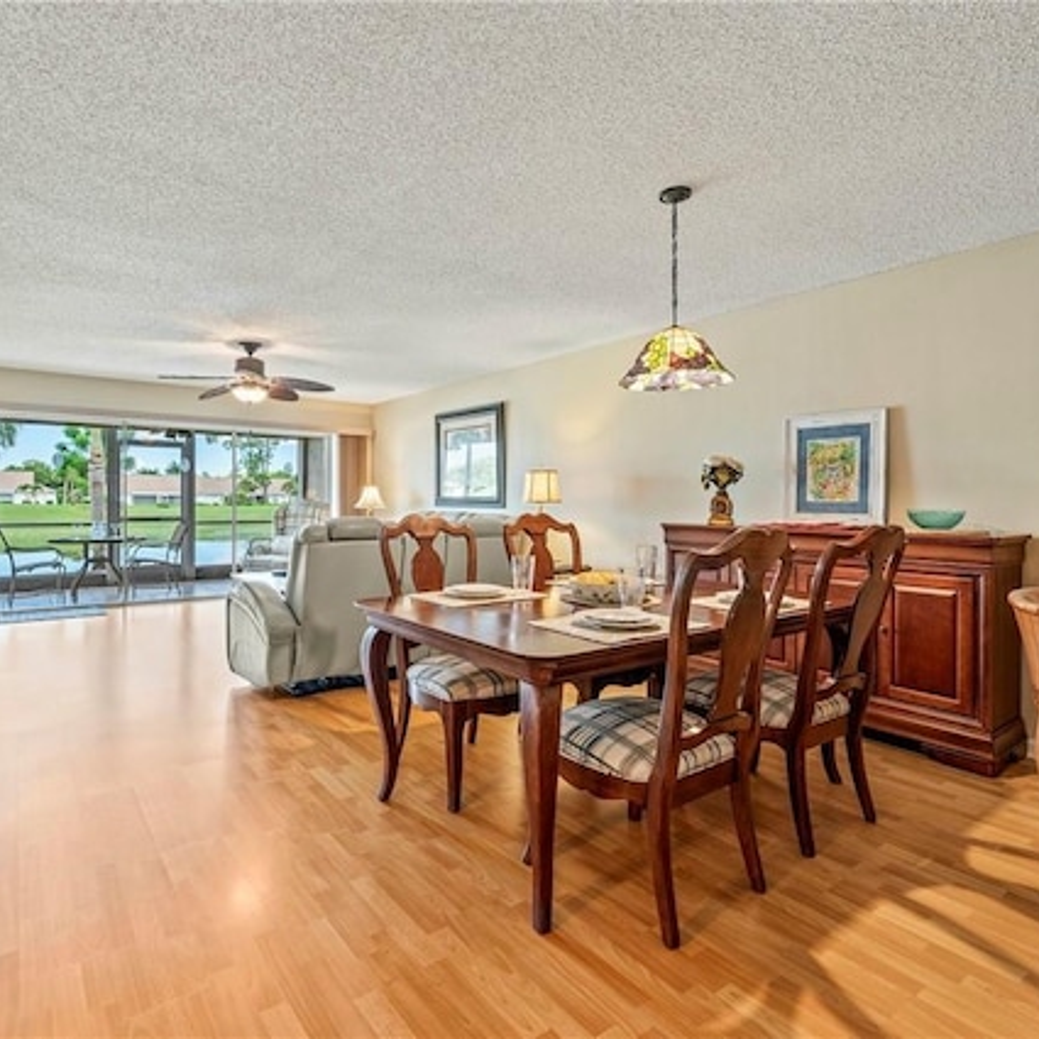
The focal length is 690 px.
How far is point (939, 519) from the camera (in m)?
3.167
